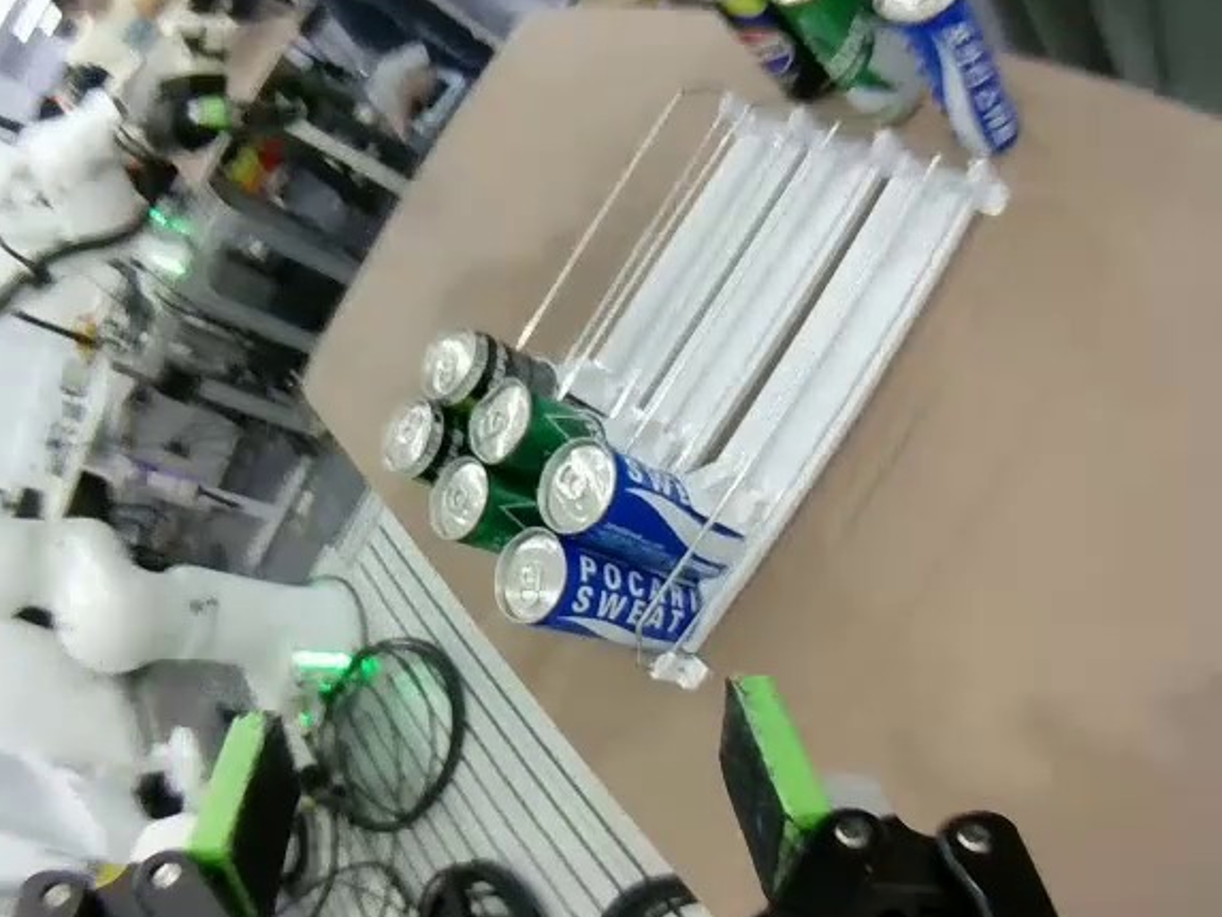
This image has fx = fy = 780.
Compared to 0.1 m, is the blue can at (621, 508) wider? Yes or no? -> No
